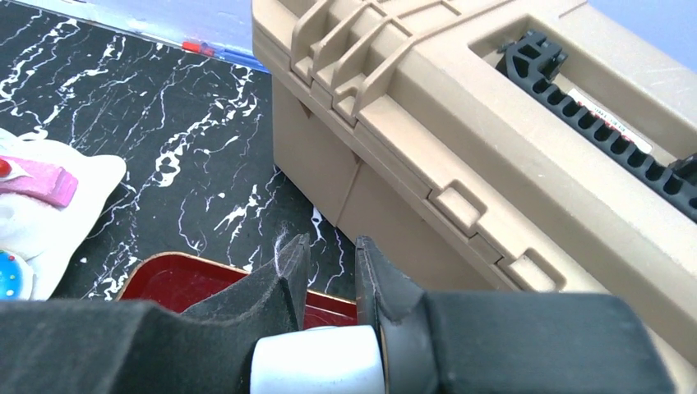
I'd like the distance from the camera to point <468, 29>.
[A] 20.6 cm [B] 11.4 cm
[A]
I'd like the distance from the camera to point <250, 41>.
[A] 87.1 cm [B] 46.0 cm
[B]
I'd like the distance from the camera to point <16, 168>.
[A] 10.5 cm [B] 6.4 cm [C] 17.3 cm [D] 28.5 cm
[D]
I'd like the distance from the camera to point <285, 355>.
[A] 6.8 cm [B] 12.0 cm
[A]
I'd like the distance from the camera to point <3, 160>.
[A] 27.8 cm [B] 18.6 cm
[A]
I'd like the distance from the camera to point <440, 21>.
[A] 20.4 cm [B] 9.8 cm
[A]
